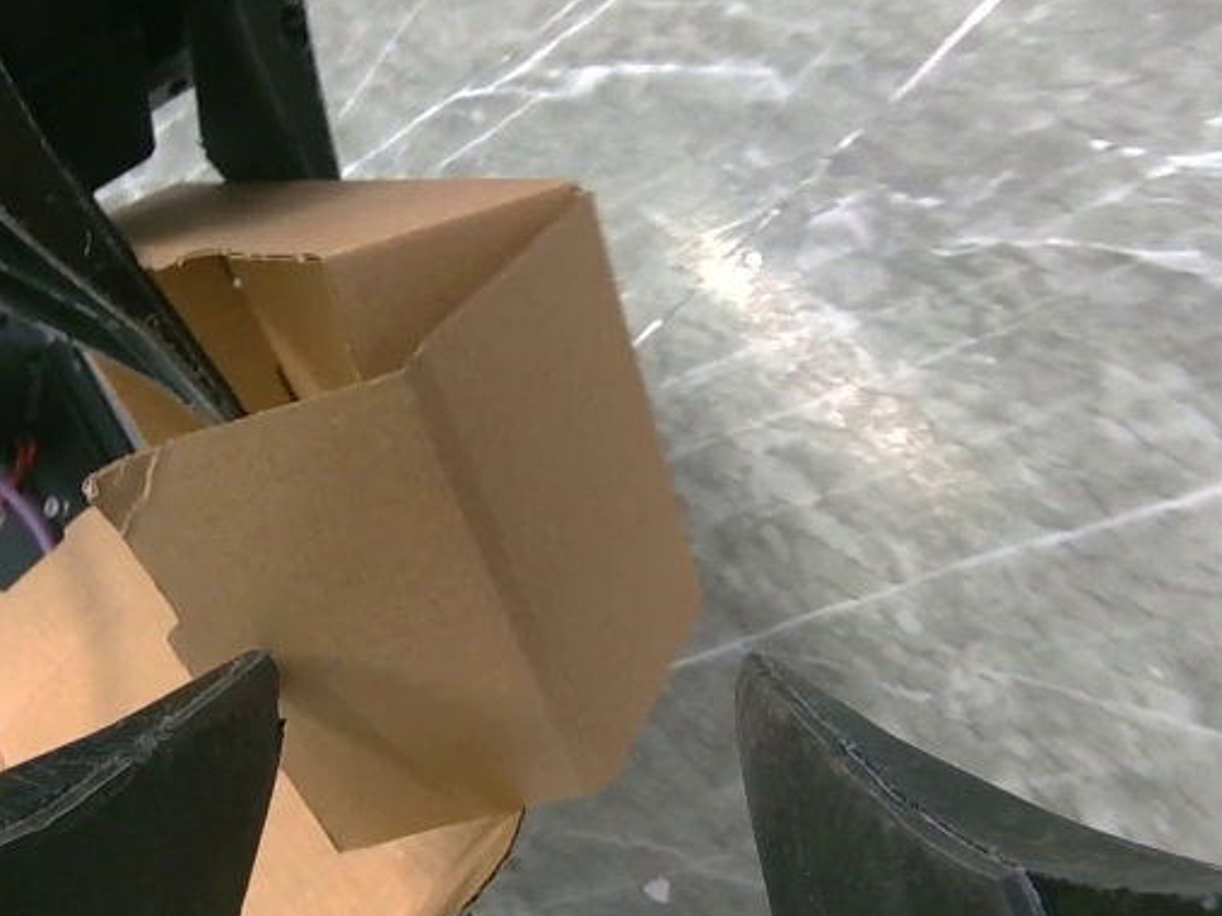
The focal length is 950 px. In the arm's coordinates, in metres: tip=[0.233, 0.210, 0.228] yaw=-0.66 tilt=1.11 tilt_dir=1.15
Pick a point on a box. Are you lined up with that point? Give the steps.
Box: at (449, 517)
Going straight down, the gripper lands at: (518, 678)
Offset right in the picture ~ 0.000 m
Offset up in the picture ~ 0.021 m
Picture right, in the arm's axes = (cos(yaw), sin(yaw)) = (cos(-0.66), sin(-0.66)) = (0.790, -0.613)
Picture up, in the arm's axes = (-sin(yaw), cos(yaw)) = (0.613, 0.790)
Move = offset right * picture right + offset up * picture up = 0.000 * (0.790, -0.613) + 0.021 * (0.613, 0.790) = (0.013, 0.017) m
New position = tip + move = (0.233, 0.210) + (0.013, 0.017) = (0.246, 0.227) m
Distance to move = sqrt(0.013**2 + 0.017**2) = 0.021 m
Lined up (within 0.02 m)? 0.021 >= 0.02, so no
